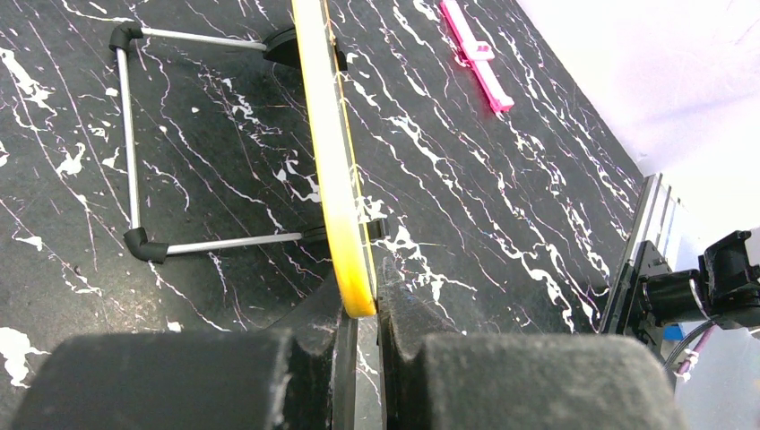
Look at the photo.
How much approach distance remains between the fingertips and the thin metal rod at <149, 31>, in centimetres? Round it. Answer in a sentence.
Along the tool axis, the thin metal rod at <149, 31> sits beyond the tool tip by 19 cm.
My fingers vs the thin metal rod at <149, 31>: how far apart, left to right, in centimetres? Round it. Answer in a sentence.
The left/right gap between the gripper fingers and the thin metal rod at <149, 31> measures 15 cm left.
